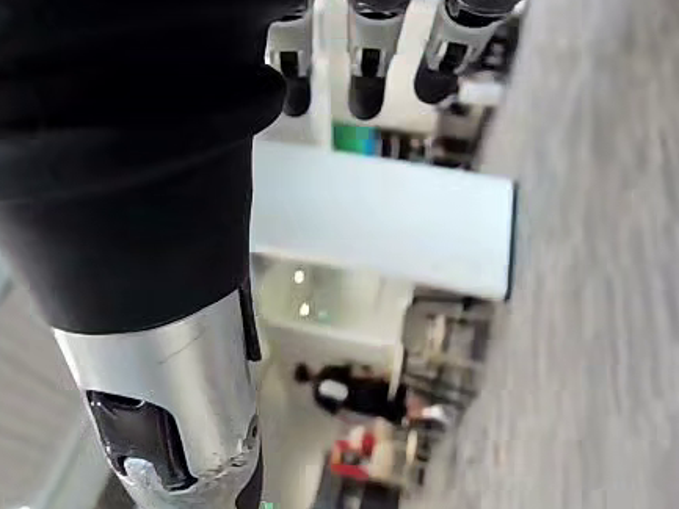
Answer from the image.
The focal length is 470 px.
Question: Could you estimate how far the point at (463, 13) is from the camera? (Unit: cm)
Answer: ~14.9 cm.

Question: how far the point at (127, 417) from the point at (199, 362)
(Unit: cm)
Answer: ~2.2 cm.

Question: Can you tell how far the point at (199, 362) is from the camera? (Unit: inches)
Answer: ~4.1 in.

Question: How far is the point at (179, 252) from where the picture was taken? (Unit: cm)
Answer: ~6.1 cm.

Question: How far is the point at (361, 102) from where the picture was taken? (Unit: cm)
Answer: ~20.4 cm.

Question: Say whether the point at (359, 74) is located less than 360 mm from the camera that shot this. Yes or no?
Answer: Yes.

